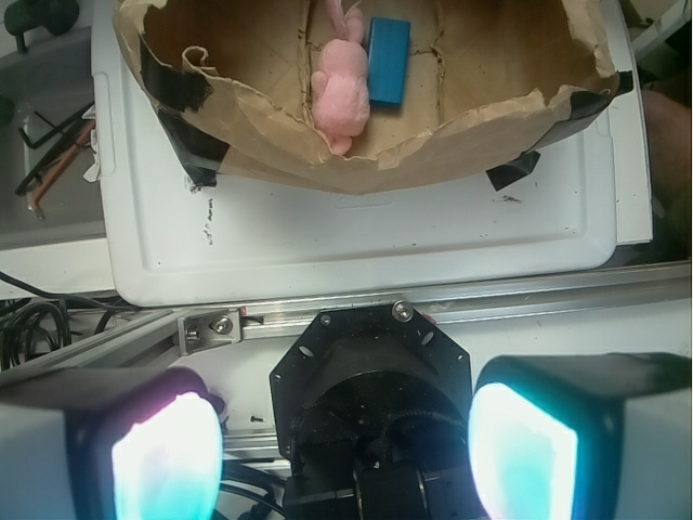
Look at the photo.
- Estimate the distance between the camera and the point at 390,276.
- about 10.7 inches
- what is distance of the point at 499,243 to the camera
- about 10.9 inches
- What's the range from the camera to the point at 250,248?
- about 10.7 inches
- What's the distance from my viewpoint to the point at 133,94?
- about 10.8 inches
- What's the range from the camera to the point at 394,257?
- about 10.7 inches
